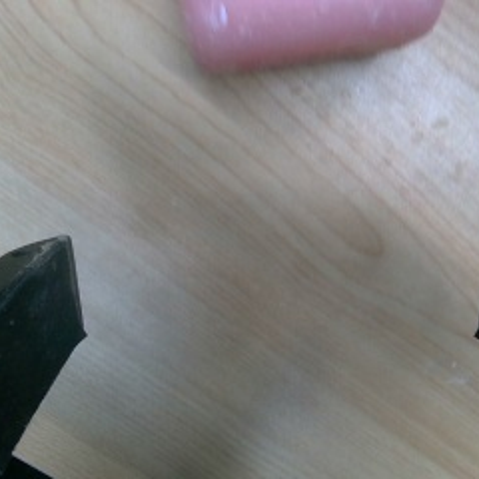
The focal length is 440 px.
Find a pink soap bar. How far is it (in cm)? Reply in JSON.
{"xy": [250, 34], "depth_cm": 8.2}
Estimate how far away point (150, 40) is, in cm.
10.5
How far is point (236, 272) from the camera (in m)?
0.12
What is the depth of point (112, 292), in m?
0.12
